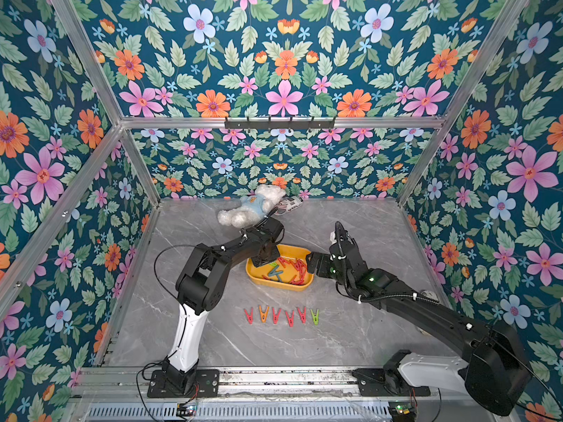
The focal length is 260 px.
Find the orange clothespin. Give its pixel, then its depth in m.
(263, 315), 0.873 m
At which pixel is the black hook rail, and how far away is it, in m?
(248, 125), 0.939 m
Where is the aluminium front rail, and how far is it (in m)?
(104, 384), 0.765 m
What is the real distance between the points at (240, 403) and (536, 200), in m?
0.948
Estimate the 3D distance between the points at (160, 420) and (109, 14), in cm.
112.4
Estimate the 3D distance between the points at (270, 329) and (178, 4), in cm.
98.8
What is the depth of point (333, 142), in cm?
103.6
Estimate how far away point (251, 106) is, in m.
0.920
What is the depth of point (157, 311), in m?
0.893
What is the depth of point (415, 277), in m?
0.974
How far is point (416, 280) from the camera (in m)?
0.969
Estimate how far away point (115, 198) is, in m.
0.962
